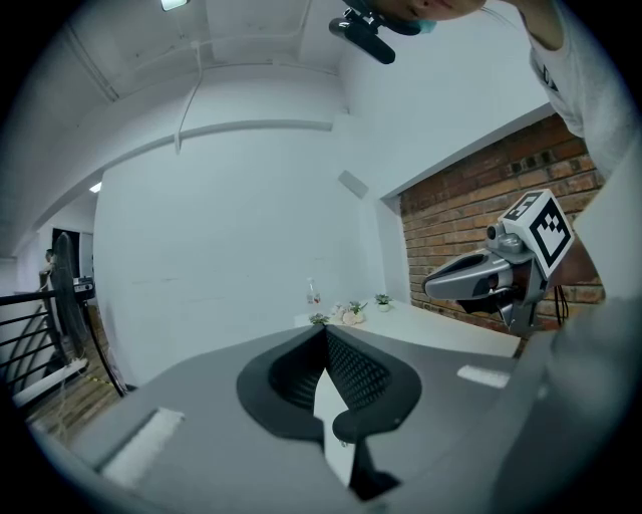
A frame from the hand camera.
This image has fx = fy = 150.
<question>What is the depth value of the point at x=419, y=255? Report lengths in centimetres. Roughly is fine.</question>
<answer>90 centimetres</answer>
<question>What is the depth value of the point at x=291, y=290? Report lengths in centimetres. Roughly is fine.</question>
<answer>88 centimetres</answer>
<question>What is the depth value of the point at x=293, y=173? Report lengths in centimetres. Roughly is fine.</question>
<answer>91 centimetres</answer>
<question>What is the depth value of the point at x=307, y=259? Report lengths in centimetres. Roughly is fine.</question>
<answer>91 centimetres</answer>
<question>What is the depth value of the point at x=225, y=226? Report lengths in centimetres. Roughly is fine.</question>
<answer>79 centimetres</answer>
<question>What is the depth value of the point at x=192, y=198? Report lengths in centimetres. Roughly is fine.</question>
<answer>73 centimetres</answer>
<question>Can you tell how far the point at x=247, y=325 is from the camera? Report lengths in centimetres. Roughly is fine.</question>
<answer>80 centimetres</answer>
<question>Give the 3D distance separating the point at x=291, y=290 and the point at x=293, y=173. Report lengths in centimetres. Roughly is fine.</question>
<answer>74 centimetres</answer>
